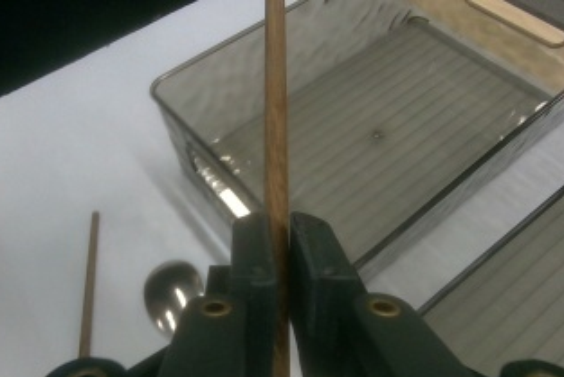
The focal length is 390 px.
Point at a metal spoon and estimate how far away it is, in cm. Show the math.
Position in the image: (172, 284)
Opposite edges: (151, 318), (190, 264)
Span in pixels = √((190 − 151)² + (318 − 264)²) = 67 px
True span ≈ 4.0 cm
Distance = focal length × true span / span in pixels = 390 × 4.0 / 67 = 23.3 cm
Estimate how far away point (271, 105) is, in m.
0.098
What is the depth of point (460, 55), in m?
0.321
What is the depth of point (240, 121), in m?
0.298
